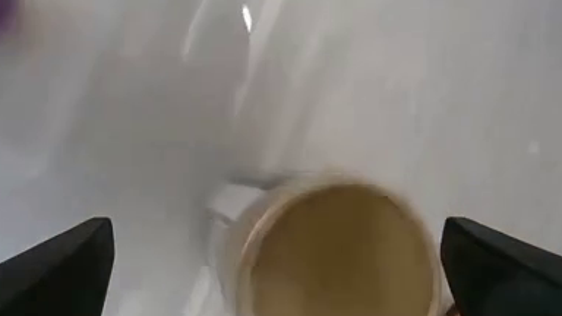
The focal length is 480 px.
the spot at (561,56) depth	11.3in
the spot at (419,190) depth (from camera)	10.4in
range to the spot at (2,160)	8.2in
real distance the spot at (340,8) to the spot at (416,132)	3.1in
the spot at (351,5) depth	10.0in
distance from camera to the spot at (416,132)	10.4in
